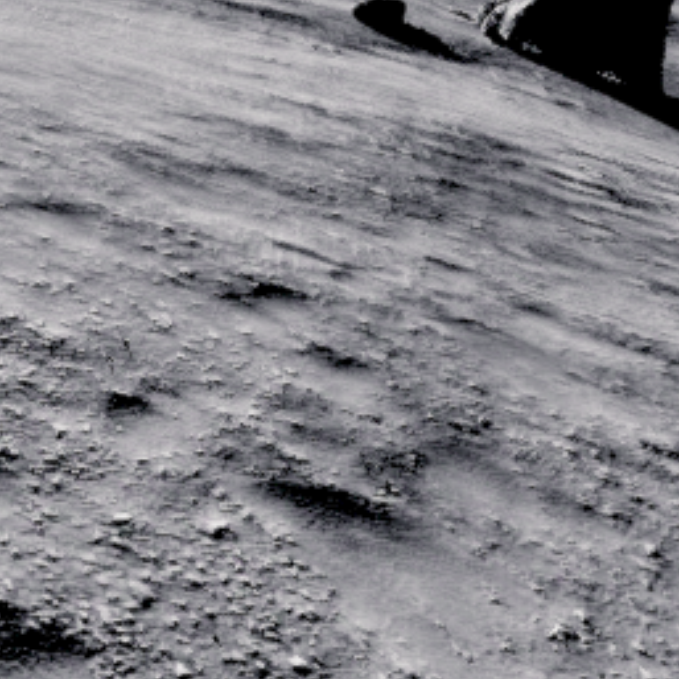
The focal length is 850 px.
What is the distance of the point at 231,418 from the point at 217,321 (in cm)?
136

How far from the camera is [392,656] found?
4817 millimetres

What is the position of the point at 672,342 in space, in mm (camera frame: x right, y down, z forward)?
(4009, -110, 11864)

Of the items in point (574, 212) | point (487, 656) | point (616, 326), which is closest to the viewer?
point (487, 656)

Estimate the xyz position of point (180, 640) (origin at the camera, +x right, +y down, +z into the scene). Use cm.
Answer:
(-76, 136, 417)

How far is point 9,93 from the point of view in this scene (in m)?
10.8

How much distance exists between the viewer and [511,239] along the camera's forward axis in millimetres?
13584

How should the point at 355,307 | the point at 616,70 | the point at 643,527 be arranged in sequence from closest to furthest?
1. the point at 643,527
2. the point at 355,307
3. the point at 616,70

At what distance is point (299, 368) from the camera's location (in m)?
7.09

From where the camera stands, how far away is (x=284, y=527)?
527 cm

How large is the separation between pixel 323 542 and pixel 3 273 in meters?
3.07

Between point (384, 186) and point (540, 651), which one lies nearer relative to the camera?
point (540, 651)

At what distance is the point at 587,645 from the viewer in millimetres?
5781

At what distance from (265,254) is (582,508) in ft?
12.1

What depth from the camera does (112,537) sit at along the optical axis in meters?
4.46

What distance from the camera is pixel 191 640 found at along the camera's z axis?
13.8 ft

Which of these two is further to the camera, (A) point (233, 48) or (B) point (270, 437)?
(A) point (233, 48)

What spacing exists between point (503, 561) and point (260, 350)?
228cm

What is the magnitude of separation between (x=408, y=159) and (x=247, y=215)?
694 centimetres

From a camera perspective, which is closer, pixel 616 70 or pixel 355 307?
pixel 355 307

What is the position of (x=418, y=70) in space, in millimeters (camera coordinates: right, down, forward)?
(2667, -9243, 28826)

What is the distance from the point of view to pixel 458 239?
41.4 feet

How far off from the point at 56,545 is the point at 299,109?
46.9 ft
